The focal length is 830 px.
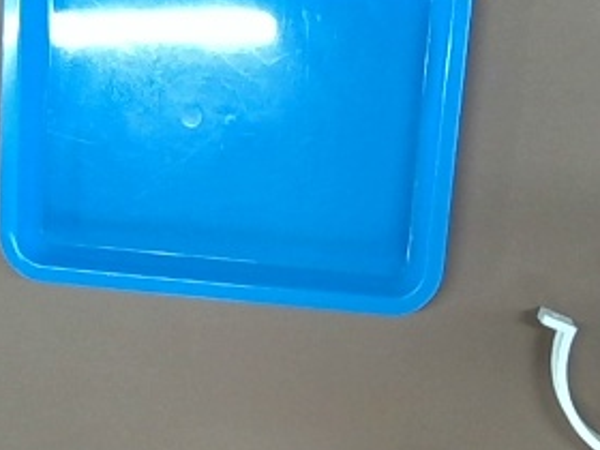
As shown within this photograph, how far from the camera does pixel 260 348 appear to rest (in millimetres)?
652

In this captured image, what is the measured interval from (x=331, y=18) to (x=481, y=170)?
0.158m

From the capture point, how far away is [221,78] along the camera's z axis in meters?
0.621

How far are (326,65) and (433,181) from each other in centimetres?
11.6

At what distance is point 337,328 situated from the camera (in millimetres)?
645

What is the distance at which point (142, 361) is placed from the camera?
2.170ft

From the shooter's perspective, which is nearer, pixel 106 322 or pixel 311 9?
pixel 311 9

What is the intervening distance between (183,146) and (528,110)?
0.258 metres

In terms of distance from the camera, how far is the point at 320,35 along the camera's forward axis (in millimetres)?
610

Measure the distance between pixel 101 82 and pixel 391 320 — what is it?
285 mm

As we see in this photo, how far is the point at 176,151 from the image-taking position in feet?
2.072

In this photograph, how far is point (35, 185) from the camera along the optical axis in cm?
63.5

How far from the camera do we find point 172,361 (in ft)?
2.164

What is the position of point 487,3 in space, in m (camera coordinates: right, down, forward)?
(0.136, -0.160, 0.598)

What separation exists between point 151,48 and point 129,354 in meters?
0.240

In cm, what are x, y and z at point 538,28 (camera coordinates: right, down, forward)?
(17.3, -14.2, 59.8)

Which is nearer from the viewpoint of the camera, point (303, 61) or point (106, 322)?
point (303, 61)

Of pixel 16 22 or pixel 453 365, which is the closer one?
pixel 16 22

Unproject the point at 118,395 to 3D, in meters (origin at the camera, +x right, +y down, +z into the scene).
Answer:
(-0.145, 0.137, 0.668)

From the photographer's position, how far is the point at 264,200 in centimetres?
63.3

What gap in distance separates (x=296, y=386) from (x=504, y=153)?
0.790 ft
